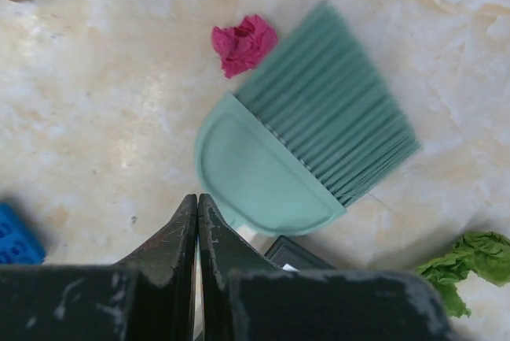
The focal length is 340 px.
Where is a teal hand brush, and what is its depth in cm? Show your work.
Location: (303, 139)
Edge pixels: (249, 78), (354, 200)
Size in the image = √((354 - 249)² + (200 - 78)²) = 161 px
True size ≈ 10.7 cm
Depth = focal length × true size / size in the image = 340 × 10.7 / 161 = 22.6 cm
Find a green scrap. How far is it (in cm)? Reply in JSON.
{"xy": [483, 253], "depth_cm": 21.9}
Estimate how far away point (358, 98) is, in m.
0.208
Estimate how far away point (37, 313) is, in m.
0.031
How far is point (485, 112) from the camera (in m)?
0.213
